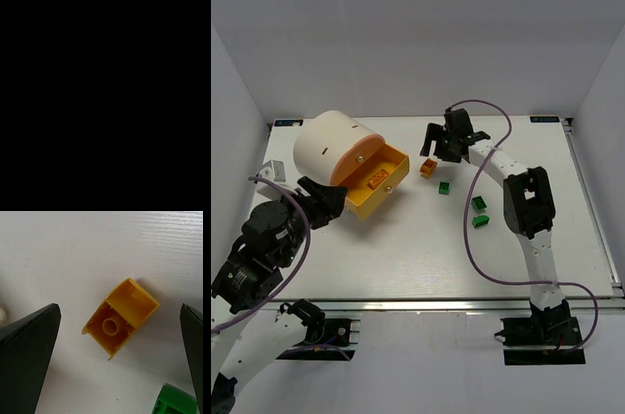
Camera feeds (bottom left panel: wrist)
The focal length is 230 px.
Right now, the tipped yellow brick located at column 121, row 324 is 20 millimeters from the gripper tips.
